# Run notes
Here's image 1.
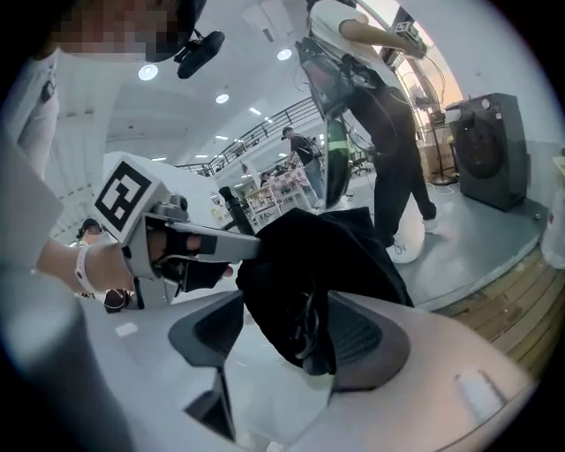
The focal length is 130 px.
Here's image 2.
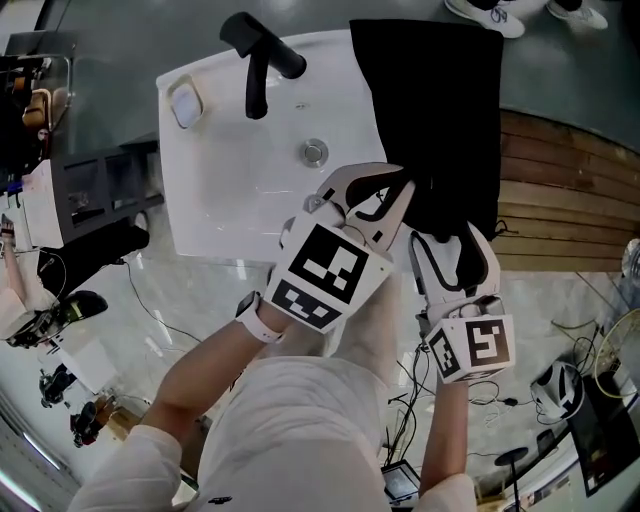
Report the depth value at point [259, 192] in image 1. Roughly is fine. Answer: approximately 1.7 meters
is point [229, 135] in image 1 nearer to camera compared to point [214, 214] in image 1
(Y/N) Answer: N
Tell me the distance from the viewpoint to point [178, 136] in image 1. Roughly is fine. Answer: approximately 5.0 meters
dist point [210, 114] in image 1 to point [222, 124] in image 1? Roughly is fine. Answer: approximately 0.8 meters
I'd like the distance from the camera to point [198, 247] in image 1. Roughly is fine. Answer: approximately 0.1 meters
